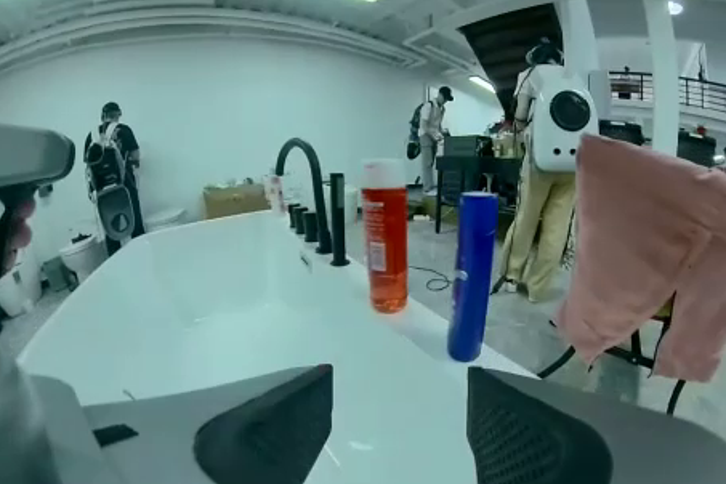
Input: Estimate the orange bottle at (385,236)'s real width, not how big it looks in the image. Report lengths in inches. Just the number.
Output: 2.3
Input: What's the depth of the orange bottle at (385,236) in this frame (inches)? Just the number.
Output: 12.1
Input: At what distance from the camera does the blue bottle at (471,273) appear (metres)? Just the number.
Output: 0.221
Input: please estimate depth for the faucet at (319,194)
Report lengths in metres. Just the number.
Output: 0.565
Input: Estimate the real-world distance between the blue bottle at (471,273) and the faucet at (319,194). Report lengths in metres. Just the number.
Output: 0.459
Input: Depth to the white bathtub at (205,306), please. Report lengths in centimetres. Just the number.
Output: 96.5
